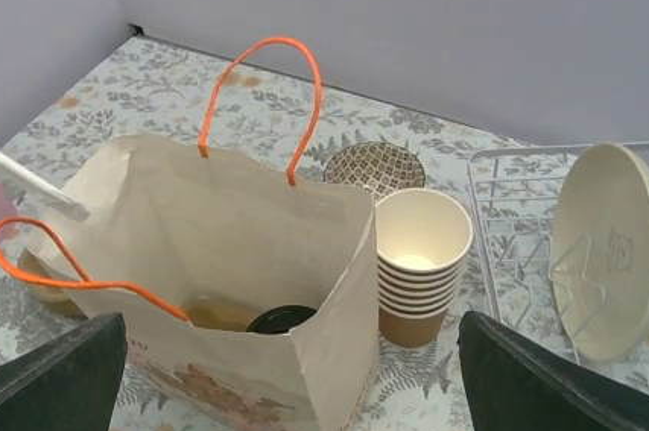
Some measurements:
**Question:** Along the gripper's pointing direction, how far is the fingertip plane from the paper bag at (189, 222)?
a: 278 millimeters b: 971 millimeters c: 422 millimeters d: 640 millimeters
**Answer:** a

**Question:** The paper bag at (189, 222), left or right of the fingertips, and how much?
a: right 94 millimeters b: left 94 millimeters
**Answer:** b

